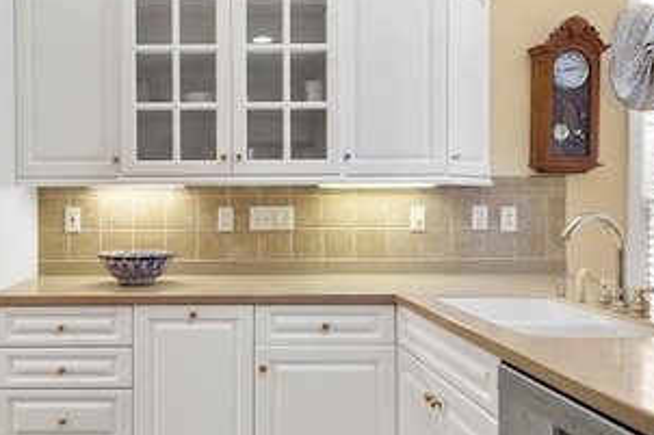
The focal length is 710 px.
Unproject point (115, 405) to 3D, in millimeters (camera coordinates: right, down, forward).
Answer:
(-762, 679, 2500)

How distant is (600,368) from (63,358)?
1.78m

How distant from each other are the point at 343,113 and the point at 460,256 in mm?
879

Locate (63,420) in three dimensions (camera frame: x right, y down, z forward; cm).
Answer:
(-95, 73, 247)

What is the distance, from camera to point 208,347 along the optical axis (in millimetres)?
2558

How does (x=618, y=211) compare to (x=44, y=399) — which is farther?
(x=618, y=211)

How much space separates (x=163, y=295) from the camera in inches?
98.9

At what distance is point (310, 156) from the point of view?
2855 millimetres

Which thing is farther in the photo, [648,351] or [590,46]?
[590,46]

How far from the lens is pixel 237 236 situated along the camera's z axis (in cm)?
315

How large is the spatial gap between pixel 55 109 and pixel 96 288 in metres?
0.74

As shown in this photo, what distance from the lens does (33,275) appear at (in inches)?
115

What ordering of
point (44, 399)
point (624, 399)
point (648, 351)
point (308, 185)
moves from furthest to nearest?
point (308, 185) > point (44, 399) > point (648, 351) > point (624, 399)

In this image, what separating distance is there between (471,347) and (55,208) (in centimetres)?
191

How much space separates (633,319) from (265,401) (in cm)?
121

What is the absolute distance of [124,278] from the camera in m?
2.69

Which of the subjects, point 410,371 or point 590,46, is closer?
point 410,371

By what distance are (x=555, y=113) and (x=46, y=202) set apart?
2.23 m

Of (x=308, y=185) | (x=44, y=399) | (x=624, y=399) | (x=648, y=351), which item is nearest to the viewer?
(x=624, y=399)

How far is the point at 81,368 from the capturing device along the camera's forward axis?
248cm

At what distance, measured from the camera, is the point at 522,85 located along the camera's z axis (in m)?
3.34

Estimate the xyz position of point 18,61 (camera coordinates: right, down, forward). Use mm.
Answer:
(-1228, -622, 2664)

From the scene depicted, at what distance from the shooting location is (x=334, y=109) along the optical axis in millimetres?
2848
